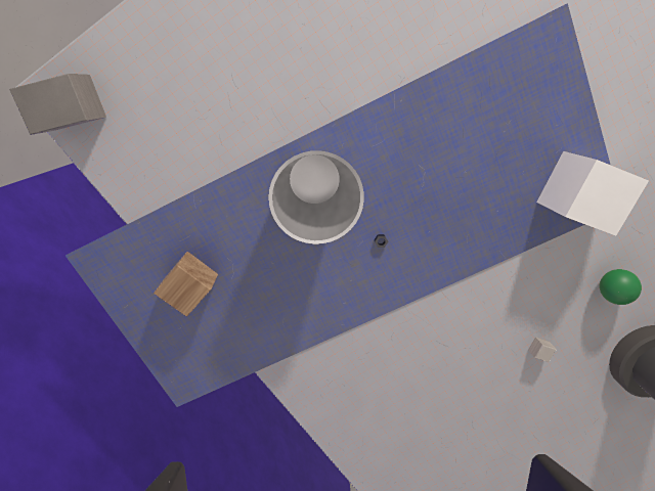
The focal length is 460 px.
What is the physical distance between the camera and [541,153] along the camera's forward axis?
473 mm

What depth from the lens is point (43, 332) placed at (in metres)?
0.722

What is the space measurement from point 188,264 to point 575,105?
1.387 feet

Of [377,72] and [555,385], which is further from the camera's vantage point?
[555,385]

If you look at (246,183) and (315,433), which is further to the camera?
(315,433)

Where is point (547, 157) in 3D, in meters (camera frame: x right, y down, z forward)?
(0.228, -0.092, 0.474)

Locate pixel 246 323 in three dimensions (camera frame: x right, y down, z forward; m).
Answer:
(-0.093, 0.089, 0.522)

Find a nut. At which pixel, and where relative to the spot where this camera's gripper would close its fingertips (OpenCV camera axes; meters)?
(381,244), offset (0.050, -0.057, 0.384)

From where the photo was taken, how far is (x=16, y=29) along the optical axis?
1138 millimetres

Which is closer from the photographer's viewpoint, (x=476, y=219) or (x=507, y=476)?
(x=476, y=219)

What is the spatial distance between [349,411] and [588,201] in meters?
0.361

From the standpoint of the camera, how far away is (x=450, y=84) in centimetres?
44.6

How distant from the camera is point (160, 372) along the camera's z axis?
539mm

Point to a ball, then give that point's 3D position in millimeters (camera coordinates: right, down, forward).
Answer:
(620, 286), at (315, 45, 492)

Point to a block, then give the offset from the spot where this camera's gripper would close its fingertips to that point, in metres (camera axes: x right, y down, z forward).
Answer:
(186,283), offset (-0.149, -0.018, 0.349)

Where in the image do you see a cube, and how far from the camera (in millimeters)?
[592, 192], 429 millimeters

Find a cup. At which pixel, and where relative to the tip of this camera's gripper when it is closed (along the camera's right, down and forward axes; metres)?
[316, 196], offset (-0.019, -0.106, 0.364)

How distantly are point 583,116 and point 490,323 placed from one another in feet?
0.806

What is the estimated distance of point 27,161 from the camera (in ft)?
4.081

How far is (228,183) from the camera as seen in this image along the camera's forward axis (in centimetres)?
46.8

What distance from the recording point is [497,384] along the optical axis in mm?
569

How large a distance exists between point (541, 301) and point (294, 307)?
0.288 metres
